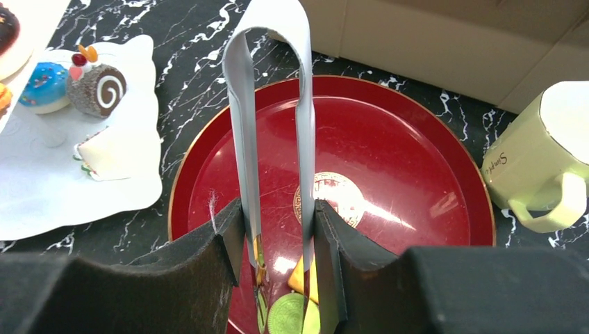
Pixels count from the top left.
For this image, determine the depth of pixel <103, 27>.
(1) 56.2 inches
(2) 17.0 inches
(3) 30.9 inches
(2)
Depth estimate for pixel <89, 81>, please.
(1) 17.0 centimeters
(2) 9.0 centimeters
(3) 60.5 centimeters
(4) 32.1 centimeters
(4)
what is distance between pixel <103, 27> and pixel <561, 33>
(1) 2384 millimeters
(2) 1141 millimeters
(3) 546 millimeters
(3)
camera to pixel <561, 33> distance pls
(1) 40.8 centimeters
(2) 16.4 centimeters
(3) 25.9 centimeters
(3)
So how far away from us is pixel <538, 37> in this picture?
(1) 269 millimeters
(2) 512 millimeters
(1)
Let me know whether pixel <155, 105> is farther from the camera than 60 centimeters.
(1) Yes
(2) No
(2)
